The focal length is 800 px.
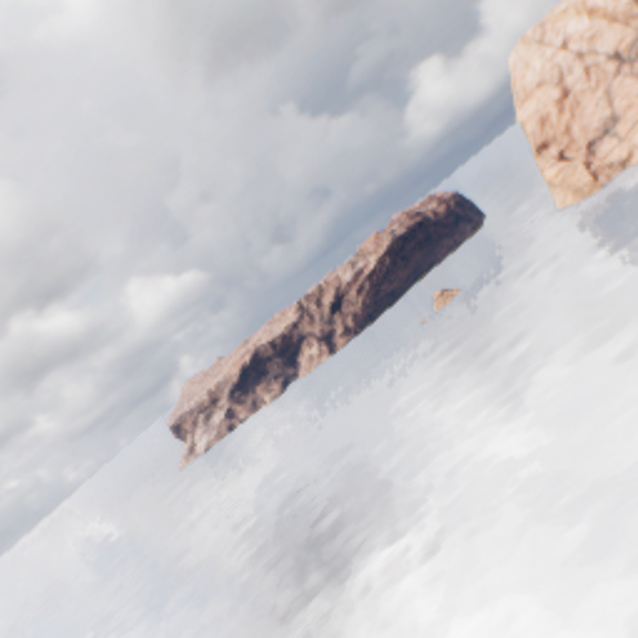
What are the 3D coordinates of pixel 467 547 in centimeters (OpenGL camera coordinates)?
(1148, -1790, -5948)

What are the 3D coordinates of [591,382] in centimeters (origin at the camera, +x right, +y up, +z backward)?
(2422, -629, -7154)

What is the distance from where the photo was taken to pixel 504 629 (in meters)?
46.6

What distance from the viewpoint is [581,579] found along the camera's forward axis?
151ft

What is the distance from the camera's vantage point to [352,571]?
70.2 meters

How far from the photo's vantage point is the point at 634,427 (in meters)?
58.6

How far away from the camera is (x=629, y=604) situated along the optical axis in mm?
41036

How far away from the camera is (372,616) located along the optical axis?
59751 mm

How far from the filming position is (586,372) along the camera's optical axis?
74.4m

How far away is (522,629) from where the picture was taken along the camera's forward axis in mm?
45375

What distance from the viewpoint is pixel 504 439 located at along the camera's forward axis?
241 ft

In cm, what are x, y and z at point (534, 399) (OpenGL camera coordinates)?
(2078, -847, -7721)
